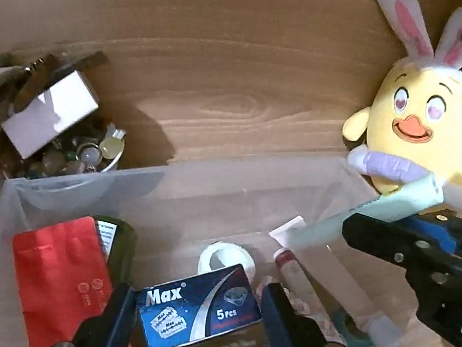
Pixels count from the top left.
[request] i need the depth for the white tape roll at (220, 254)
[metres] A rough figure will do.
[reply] 0.21
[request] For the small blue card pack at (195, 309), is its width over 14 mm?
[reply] yes
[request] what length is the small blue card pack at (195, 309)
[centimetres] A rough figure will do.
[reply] 5
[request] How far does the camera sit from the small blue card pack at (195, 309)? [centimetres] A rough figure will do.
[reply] 12
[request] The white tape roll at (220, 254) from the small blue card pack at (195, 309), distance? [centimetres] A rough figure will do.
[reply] 10
